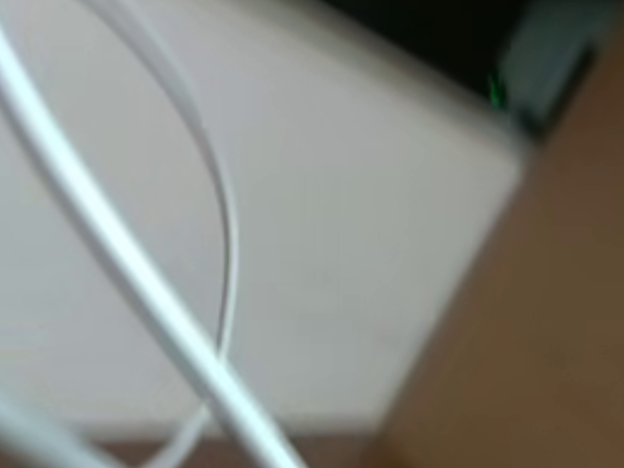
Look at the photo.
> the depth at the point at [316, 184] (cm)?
~66.6 centimetres
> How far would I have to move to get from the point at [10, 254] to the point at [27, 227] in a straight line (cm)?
~2.1 centimetres
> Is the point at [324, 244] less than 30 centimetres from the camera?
No
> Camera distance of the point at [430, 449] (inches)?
~32.9 inches
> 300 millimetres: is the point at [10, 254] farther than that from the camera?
Yes
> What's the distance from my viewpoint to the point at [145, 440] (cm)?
~65.9 centimetres
